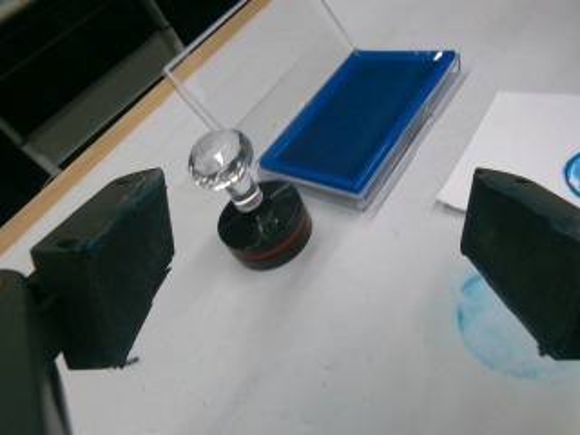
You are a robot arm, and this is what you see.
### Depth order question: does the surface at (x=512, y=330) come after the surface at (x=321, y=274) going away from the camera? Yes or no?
No.

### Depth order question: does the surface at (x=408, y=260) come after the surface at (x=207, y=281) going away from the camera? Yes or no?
No.

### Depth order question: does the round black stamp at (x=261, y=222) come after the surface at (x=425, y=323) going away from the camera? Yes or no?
Yes.

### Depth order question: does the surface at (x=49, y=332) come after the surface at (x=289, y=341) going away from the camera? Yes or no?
No.

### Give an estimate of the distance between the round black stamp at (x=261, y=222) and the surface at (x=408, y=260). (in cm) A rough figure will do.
Approximately 8 centimeters.

